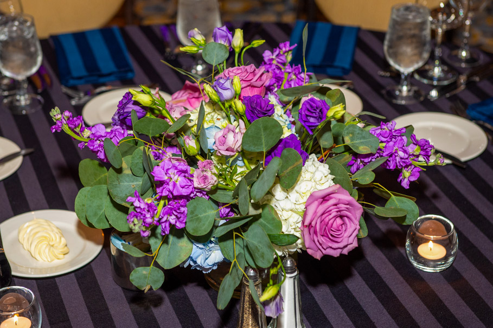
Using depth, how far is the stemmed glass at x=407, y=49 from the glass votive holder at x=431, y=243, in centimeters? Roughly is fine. 45 centimeters
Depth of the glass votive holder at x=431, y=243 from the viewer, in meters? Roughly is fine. 1.24 meters
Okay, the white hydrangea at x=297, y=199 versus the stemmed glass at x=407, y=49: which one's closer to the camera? the white hydrangea
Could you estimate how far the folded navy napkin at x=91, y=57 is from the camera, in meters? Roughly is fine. 1.69 meters
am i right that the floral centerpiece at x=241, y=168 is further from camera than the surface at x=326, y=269 no
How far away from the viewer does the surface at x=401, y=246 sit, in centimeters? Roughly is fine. 129 centimeters
